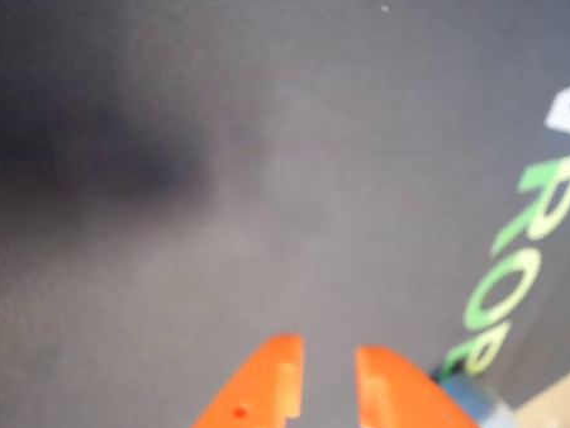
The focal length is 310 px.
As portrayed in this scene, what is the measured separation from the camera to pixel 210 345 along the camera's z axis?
0.674 feet

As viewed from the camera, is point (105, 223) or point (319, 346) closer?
point (105, 223)

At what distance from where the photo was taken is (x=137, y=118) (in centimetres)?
13.7

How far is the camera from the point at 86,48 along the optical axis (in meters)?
0.121

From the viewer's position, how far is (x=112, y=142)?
0.447 ft

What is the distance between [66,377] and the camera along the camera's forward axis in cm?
17.2

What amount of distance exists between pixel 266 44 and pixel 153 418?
0.792 ft

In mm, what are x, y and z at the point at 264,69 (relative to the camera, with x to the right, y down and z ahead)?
(-10, -69, 150)

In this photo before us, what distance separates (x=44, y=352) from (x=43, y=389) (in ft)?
0.087

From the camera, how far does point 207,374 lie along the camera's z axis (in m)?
0.215

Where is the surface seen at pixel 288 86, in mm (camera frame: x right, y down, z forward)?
(2, -64, 158)

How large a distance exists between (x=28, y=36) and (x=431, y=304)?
0.340 metres

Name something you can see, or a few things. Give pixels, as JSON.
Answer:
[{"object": "usb", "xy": [479, 404]}]

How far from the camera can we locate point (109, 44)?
0.403 ft

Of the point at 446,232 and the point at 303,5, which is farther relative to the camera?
the point at 446,232

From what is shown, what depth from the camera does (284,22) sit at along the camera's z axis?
146 mm

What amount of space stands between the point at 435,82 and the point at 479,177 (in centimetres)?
10.2

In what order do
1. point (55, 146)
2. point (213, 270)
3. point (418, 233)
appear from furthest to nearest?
point (418, 233), point (213, 270), point (55, 146)
